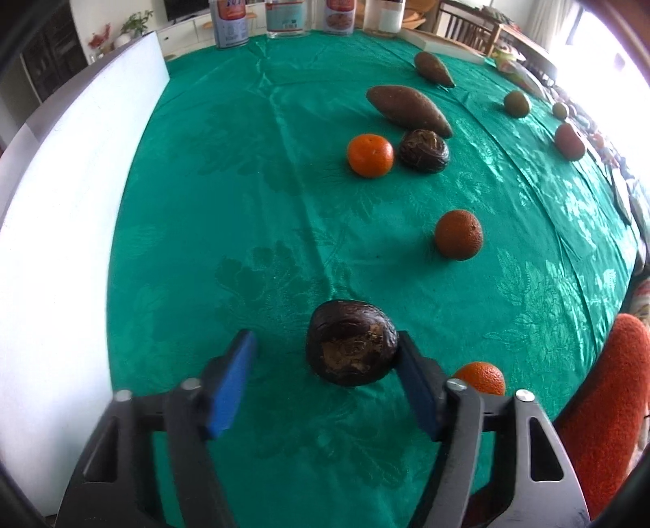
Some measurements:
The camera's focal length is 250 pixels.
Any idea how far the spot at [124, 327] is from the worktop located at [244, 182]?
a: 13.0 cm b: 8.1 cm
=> a
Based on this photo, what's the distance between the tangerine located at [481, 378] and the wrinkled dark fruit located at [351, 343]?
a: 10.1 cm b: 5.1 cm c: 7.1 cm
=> c
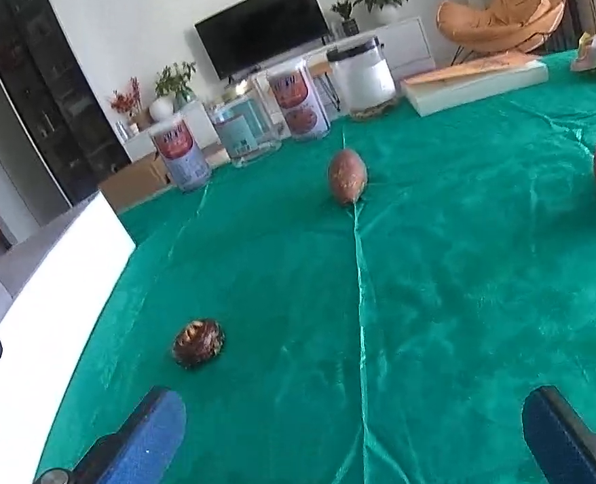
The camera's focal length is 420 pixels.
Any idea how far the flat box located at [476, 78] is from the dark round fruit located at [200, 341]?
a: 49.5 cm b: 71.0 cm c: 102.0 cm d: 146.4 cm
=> a
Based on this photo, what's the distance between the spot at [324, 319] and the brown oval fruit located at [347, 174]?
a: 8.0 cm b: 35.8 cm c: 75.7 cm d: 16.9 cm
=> d
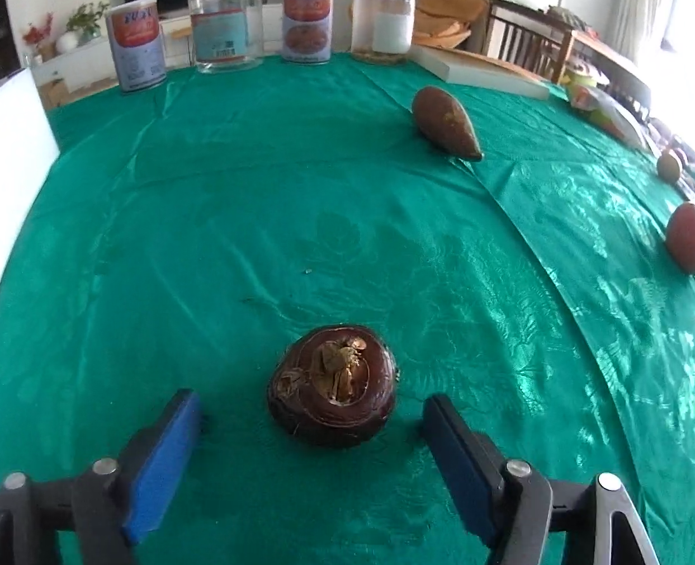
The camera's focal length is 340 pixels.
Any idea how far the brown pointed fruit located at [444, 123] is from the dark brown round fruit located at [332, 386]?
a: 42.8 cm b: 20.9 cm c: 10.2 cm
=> b
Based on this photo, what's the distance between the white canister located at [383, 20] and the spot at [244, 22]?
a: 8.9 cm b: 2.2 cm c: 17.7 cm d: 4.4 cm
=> c
